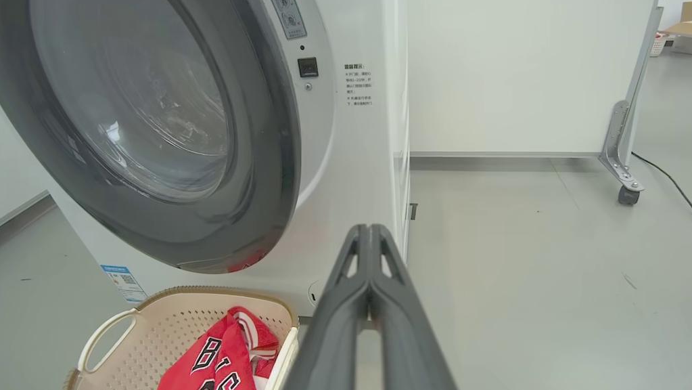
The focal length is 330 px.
Q: depth check: point (185,339) beyond point (89,184)?
1. Yes 2. No
A: 1
Q: I'd like the distance from the camera to point (26,239).
1. 610 mm 2. 998 mm 3. 1633 mm
A: 2
Q: Judge whether point (85,50) lies more than 200 mm away from the camera.
1. Yes 2. No
A: 1
Q: Distance of point (93,79) from the lens?
1. 297 mm 2. 722 mm 3. 1126 mm 4. 463 mm
A: 4
Q: Check whether the distance from the camera to point (332,246) is below 1000 mm.
1. No 2. Yes
A: 2
Q: how far away is point (575,359) from the camera in this shot
1. 1500 mm 2. 490 mm 3. 2624 mm 4. 857 mm
A: 2
Q: what's the real distance point (85,50) to point (89,184)
1. 350 mm 2. 123 mm 3. 175 mm 4. 247 mm
A: 3
